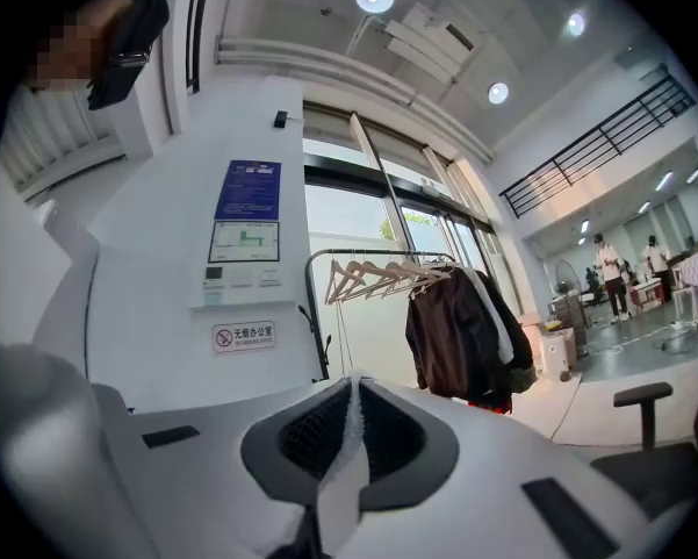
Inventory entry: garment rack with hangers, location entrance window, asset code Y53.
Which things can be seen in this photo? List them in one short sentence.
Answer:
There are a clothes rack with hangers and jackets, wall signs, tall windows, ceiling lights, a balcony railing, a chair armrest and people in the background.
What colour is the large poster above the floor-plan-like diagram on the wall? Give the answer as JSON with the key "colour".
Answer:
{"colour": "blue"}
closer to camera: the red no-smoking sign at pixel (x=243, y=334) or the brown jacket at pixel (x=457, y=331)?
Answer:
the red no-smoking sign
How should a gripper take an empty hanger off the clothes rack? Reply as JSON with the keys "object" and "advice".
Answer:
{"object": "empty hanger", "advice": "Grip it near the base of its hook, lift until the hook clears the rail, then move it away without snagging its neighbours."}
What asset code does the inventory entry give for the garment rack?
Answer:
Asset code Y53
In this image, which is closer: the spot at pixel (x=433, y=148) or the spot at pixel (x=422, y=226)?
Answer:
the spot at pixel (x=422, y=226)
